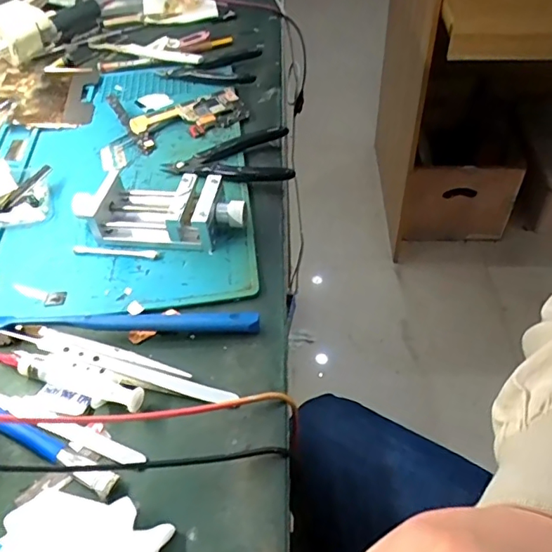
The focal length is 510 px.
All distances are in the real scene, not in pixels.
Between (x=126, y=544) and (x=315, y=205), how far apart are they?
1352 mm

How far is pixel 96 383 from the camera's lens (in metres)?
0.319

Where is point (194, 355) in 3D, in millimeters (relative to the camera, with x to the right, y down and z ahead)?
(-53, 52, 336)

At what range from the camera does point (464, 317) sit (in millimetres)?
1328

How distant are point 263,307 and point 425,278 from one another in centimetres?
116.6

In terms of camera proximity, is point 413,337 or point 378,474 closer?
point 378,474

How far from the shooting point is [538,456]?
21.6 cm

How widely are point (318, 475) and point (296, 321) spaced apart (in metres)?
0.761

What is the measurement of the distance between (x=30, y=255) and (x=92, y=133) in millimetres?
176

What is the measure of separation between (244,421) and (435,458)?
0.314 meters

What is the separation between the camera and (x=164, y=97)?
57.0cm

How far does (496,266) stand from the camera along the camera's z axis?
1424 millimetres

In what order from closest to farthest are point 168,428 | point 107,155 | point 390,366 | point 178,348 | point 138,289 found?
1. point 168,428
2. point 178,348
3. point 138,289
4. point 107,155
5. point 390,366

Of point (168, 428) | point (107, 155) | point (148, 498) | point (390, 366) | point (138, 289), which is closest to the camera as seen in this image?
point (148, 498)

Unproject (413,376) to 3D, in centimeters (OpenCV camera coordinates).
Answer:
(31.6, 23.2, 118.0)

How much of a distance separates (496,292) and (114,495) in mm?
1285

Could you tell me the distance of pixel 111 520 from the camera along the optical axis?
0.262m

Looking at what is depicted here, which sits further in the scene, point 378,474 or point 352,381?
point 352,381

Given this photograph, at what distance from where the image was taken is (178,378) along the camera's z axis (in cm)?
31.8

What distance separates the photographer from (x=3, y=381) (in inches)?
13.07

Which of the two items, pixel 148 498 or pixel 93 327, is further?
pixel 93 327

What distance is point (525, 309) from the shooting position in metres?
1.311

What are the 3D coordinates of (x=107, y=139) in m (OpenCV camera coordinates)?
(-0.169, -0.137, 0.513)
